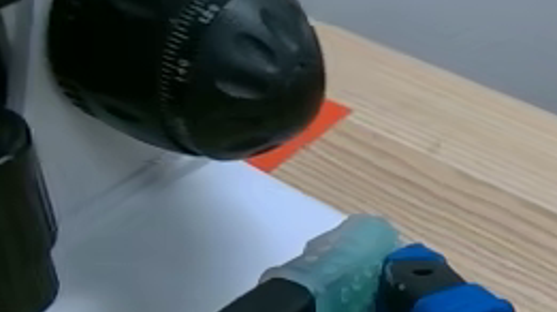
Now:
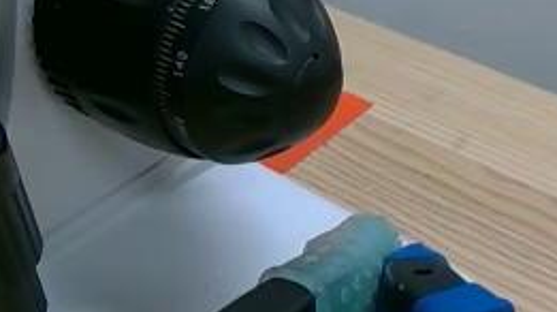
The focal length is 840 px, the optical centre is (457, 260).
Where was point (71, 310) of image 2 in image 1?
[80, 292]
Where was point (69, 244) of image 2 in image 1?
[77, 232]
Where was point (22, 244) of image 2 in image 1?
[41, 229]
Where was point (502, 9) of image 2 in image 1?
[478, 20]
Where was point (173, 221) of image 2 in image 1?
[168, 215]
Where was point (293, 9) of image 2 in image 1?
[283, 23]
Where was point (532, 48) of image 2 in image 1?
[507, 58]
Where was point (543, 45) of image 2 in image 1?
[517, 56]
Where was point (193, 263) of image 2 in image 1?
[186, 254]
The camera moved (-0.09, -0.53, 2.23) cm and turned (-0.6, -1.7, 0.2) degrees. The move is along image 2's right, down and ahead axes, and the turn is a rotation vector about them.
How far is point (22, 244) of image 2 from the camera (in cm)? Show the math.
Same point in image 1: (41, 229)
Lens distortion: small
With the camera's turn undone = (41, 229) rotated by (0.6, 1.7, -0.2) degrees = (71, 222)
Disparity in x = 71 − 22 = 49 px
Pixels from centre = 71 − 457 = -386 px
Depth = (focal length × move right − pixels from centre × move ahead) ÷ disparity = (840 × (-0.09) − (-386) × 2.23) ÷ 49 = (-75.6 − (-860.78)) ÷ 49 = 785.18 ÷ 49 = 16.0 cm
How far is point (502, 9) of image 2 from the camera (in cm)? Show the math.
Same point in image 1: (478, 20)
Lens distortion: small
With the camera's turn undone = (478, 20) rotated by (0.6, 1.7, -0.2) degrees = (502, 10)
Disparity in y = 10 − 9 = 1 px, too small to triangulate
Estimated depth ≈ 127.7 cm
